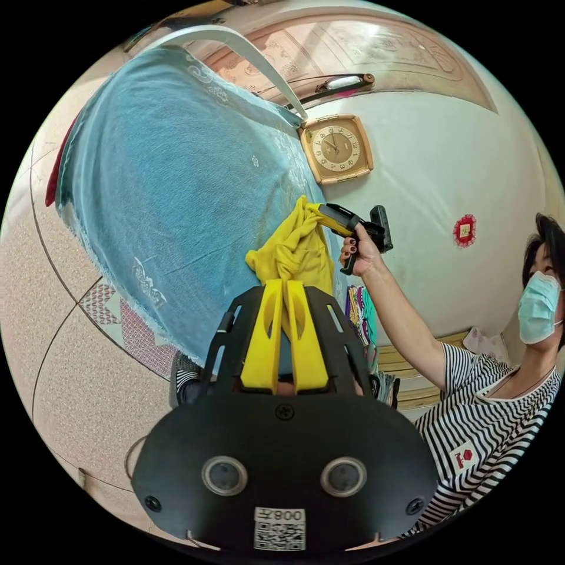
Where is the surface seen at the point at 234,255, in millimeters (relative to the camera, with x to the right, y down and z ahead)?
(-63, -38, 194)

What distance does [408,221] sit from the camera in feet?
3.163

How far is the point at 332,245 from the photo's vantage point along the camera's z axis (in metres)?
0.973

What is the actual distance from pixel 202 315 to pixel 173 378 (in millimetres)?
575

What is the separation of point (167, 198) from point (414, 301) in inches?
76.95

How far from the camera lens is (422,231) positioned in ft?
3.180

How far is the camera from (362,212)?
103.4cm

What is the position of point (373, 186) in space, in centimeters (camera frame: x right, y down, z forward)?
(58.9, -67.1, 89.4)

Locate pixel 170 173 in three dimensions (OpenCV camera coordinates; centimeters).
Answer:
(-11.5, -11.3, 11.8)

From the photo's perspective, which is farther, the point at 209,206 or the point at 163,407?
the point at 163,407

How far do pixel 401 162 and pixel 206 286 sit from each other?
4.221ft

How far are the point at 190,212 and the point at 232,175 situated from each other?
0.098m

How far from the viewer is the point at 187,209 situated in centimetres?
14.1

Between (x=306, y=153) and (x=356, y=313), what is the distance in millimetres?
1088

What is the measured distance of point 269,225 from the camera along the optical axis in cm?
28.0

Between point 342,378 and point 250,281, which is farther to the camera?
point 250,281

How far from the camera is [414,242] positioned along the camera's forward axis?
41.39 inches

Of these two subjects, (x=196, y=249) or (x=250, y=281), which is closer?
(x=196, y=249)

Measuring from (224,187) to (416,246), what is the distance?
4.770 feet

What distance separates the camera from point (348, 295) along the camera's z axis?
1.272 meters

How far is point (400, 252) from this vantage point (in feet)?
3.741

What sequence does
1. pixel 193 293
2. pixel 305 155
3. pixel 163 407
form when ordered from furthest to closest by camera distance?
pixel 305 155, pixel 163 407, pixel 193 293

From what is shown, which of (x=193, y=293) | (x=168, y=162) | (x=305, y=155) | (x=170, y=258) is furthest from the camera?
(x=305, y=155)
